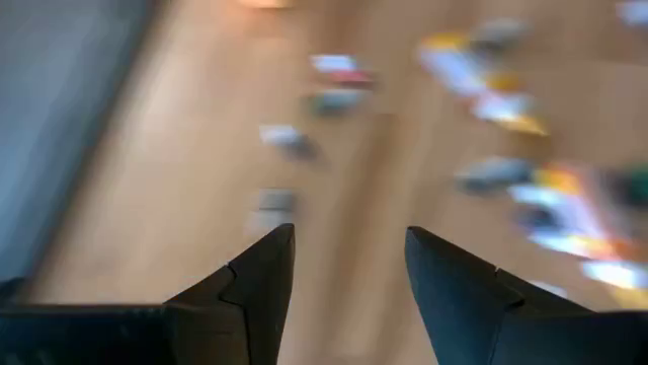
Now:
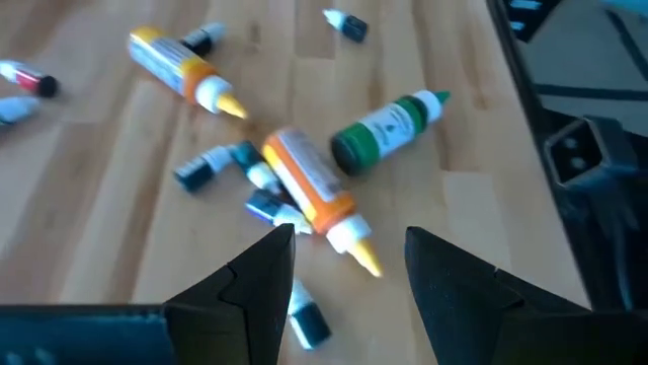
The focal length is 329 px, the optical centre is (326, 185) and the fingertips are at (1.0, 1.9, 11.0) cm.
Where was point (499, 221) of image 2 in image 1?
out of view
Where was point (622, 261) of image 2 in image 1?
out of view
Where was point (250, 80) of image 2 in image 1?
[536, 88]
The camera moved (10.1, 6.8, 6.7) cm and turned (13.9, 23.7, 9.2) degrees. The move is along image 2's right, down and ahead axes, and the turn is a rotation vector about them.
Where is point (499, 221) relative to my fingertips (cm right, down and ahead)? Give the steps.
Same point in image 1: out of view, so can't triangulate
Depth by eye ~ 26.0 cm
Right of the camera = (x - centre x) * depth / focal length = (499 - 326) * 26.0 / 329 = 13.7 cm
Down from the camera = (y - centre y) * depth / focal length = (221 - 185) * 26.0 / 329 = 2.8 cm
Offset = (right, down, depth) - fingertips = (13.7, 2.8, 26.0) - (1.0, 1.9, 11.0) = (12.7, 0.9, 15.0) cm
Between the fingers? no
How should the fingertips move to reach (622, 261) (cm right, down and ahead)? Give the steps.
Same point in image 1: out of view, so can't triangulate
Depth by eye ~ 24.6 cm
Right of the camera ~ 22.4 cm
Down from the camera ~ 5.7 cm
Offset = (right, down, depth) - fingertips = (22.4, 5.7, 24.6) - (1.0, 1.9, 11.0) = (21.4, 3.8, 13.6) cm
Between the fingers? no
